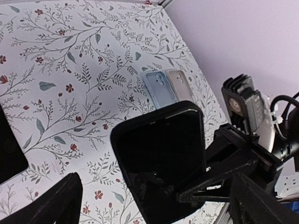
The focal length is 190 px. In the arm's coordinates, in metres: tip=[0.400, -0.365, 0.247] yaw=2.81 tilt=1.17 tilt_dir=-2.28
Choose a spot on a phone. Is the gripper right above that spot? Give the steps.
Phone: pixel (155, 153)
Going straight down, the gripper lands at: (54, 186)
Offset right in the image ≈ 0.025 m
Offset up in the image ≈ 0.029 m
Image right, in the arm's axes = (cos(yaw), sin(yaw)) = (cos(2.81), sin(2.81)) = (-0.946, 0.326)
Image up, in the arm's axes = (-sin(yaw), cos(yaw)) = (-0.326, -0.946)
Move = offset right × image right + offset up × image up = 0.025 × (-0.946, 0.326) + 0.029 × (-0.326, -0.946) = (-0.033, -0.019) m
New position = tip + move = (0.400, -0.365) + (-0.033, -0.019) = (0.367, -0.384) m
Length of the move = √((-0.033)² + (-0.019)²) = 0.038 m
Lined up (within 0.02 m)? 0.038 ≥ 0.02, so no
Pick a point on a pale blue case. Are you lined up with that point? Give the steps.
Pale blue case: pixel (158, 89)
Going straight down, the gripper lands at: (54, 186)
Offset right in the image ≈ 0.201 m
Offset up in the image ≈ 0.261 m
Image right, in the arm's axes = (cos(yaw), sin(yaw)) = (cos(2.81), sin(2.81)) = (-0.946, 0.326)
Image up, in the arm's axes = (-sin(yaw), cos(yaw)) = (-0.326, -0.946)
Move = offset right × image right + offset up × image up = 0.201 × (-0.946, 0.326) + 0.261 × (-0.326, -0.946) = (-0.275, -0.181) m
New position = tip + move = (0.400, -0.365) + (-0.275, -0.181) = (0.125, -0.546) m
Length of the move = √((-0.275)² + (-0.181)²) = 0.329 m
Lined up (within 0.02 m)? 0.329 ≥ 0.02, so no
